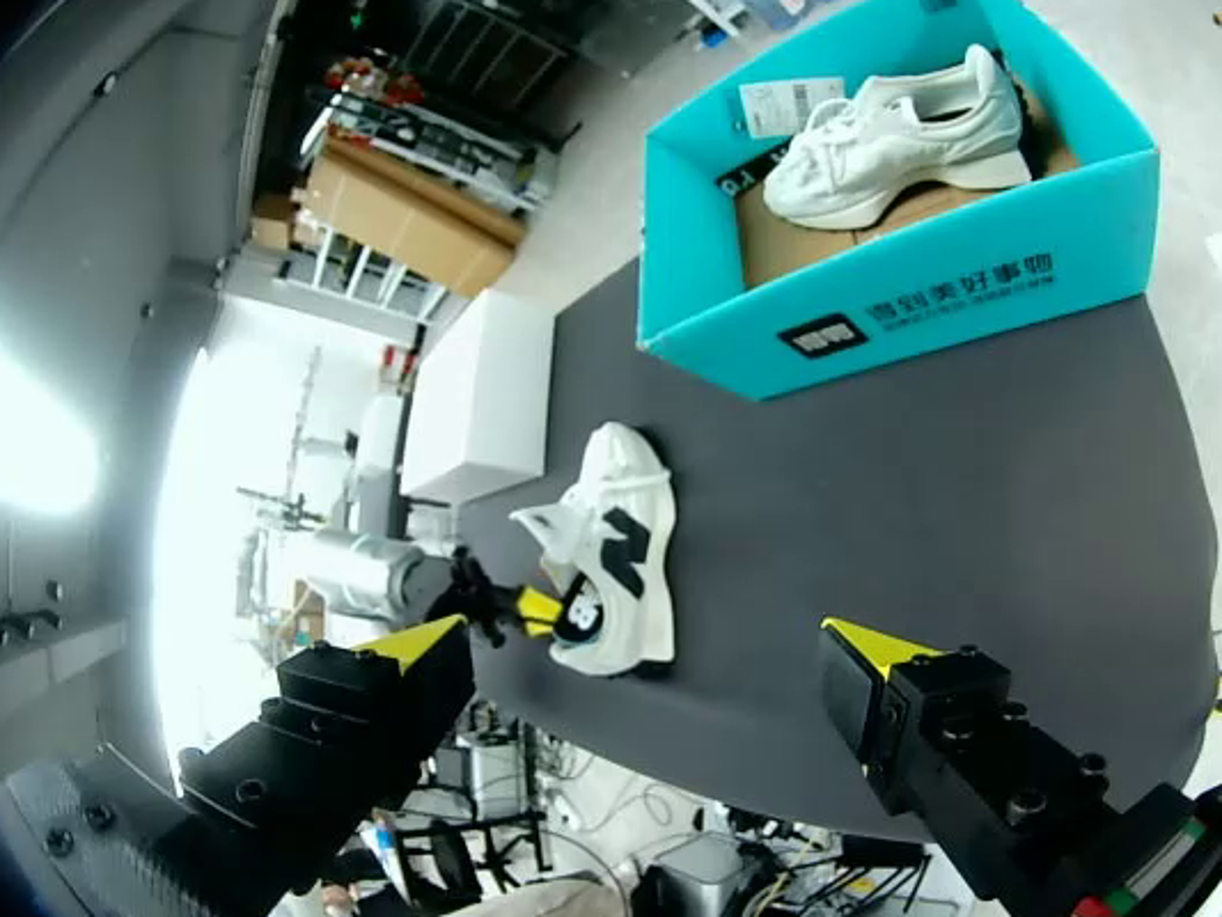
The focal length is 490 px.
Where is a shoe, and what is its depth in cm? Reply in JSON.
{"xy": [606, 535], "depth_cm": 49.0}
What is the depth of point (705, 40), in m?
2.052
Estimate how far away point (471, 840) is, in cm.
197.1
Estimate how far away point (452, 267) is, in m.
3.383
